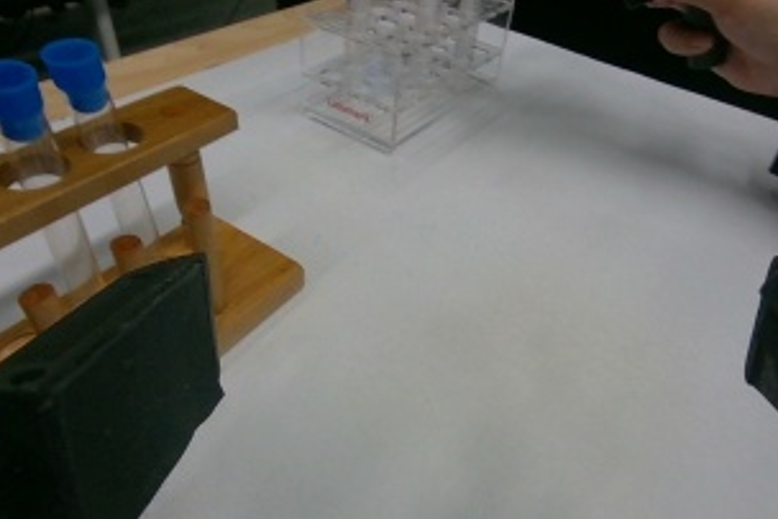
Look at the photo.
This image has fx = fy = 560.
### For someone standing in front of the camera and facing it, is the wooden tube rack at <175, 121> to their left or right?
right

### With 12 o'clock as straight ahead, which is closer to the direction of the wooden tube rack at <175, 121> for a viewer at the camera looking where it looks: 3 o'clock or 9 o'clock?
9 o'clock

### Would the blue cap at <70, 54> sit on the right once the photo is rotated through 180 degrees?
yes

